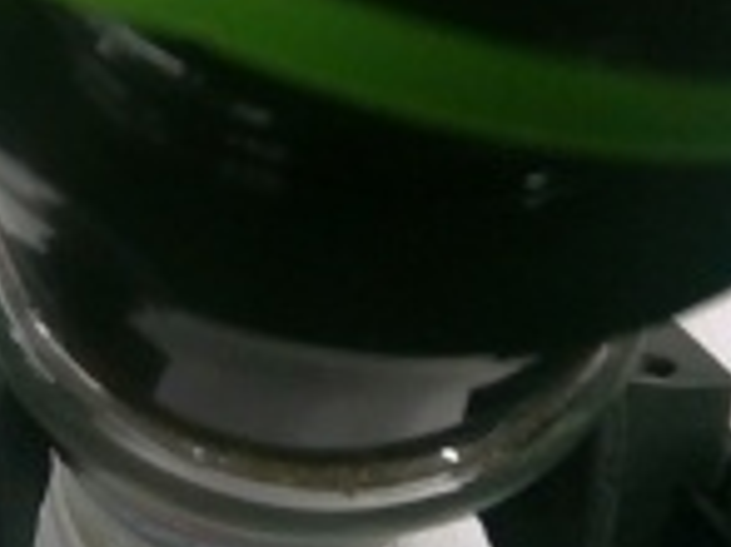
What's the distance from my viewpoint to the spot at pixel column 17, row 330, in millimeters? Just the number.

68

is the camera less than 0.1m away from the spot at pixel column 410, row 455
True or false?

True.

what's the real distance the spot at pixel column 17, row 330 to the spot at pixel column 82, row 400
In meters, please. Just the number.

0.007

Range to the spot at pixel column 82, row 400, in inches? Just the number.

2.6

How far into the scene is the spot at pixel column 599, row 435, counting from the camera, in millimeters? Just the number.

81

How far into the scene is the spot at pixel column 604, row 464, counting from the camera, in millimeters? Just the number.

81

